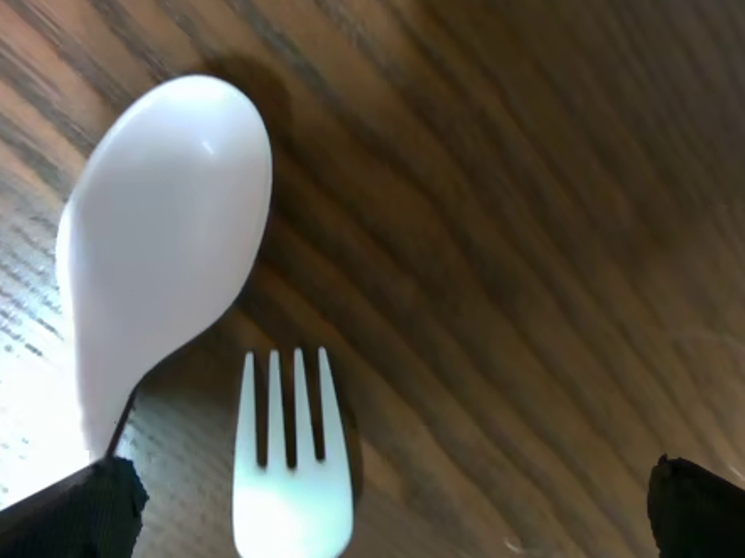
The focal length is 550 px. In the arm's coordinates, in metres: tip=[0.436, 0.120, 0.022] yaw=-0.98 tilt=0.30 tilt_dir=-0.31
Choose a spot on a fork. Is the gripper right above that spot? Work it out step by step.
Fork: at (290, 500)
Spot straight below the gripper: (352, 407)
Gap right in the image ≈ -0.015 m
Gap up in the image ≈ -0.019 m
Image right, in the arm's axes = (cos(yaw), sin(yaw)) = (cos(-0.98), sin(-0.98)) = (0.557, -0.830)
Image up, in the arm's axes = (-sin(yaw), cos(yaw)) = (0.830, 0.557)
Move = gap right × image right + gap up × image up = -0.015 × (0.557, -0.830) + (-0.019) × (0.830, 0.557) = (-0.024, 0.002) m
Target = tip + move = (0.436, 0.120) + (-0.024, 0.002) = (0.412, 0.122) m
Distance to move = √((-0.024)² + 0.002²) = 0.024 m
Lined up (within 0.02 m)? 0.024 ≥ 0.02, so no
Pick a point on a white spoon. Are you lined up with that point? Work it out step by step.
White spoon: at (162, 221)
Spot straight below the gripper: (352, 407)
Gap right in the image ≈ -0.035 m
Gap up in the image ≈ 0.044 m
Image right, in the arm's axes = (cos(yaw), sin(yaw)) = (cos(-0.98), sin(-0.98)) = (0.557, -0.830)
Image up, in the arm's axes = (-sin(yaw), cos(yaw)) = (0.830, 0.557)
Move = gap right × image right + gap up × image up = -0.035 × (0.557, -0.830) + 0.044 × (0.830, 0.557) = (0.017, 0.054) m
Target = tip + move = (0.436, 0.120) + (0.017, 0.054) = (0.453, 0.174) m
Distance to move = √(0.017² + 0.054²) = 0.057 m
Lined up (within 0.02 m)? 0.057 ≥ 0.02, so no
